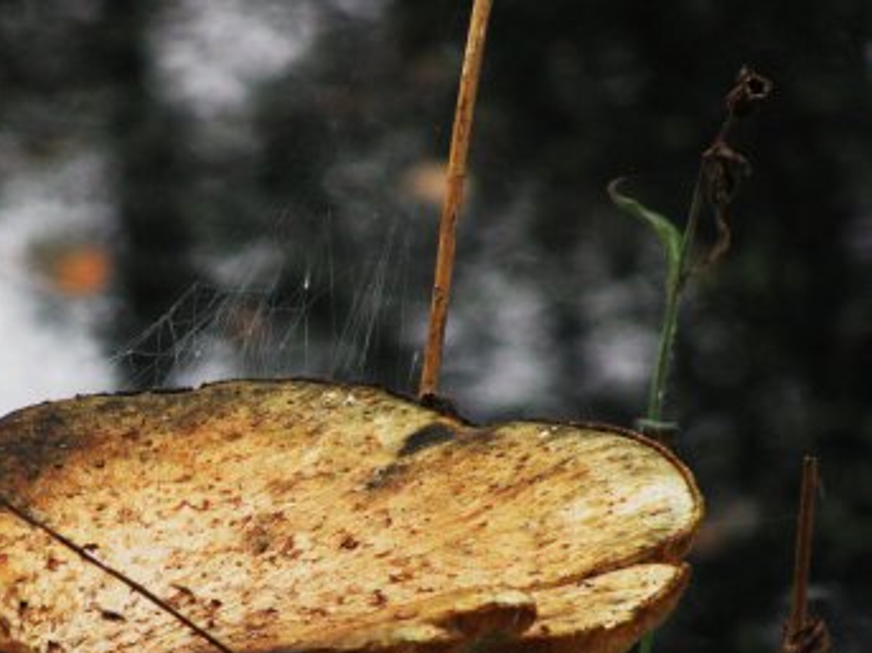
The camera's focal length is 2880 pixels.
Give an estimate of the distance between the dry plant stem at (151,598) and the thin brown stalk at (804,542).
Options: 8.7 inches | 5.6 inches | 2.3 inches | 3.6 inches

8.7 inches

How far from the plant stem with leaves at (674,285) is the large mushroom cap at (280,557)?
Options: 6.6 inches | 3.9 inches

6.6 inches

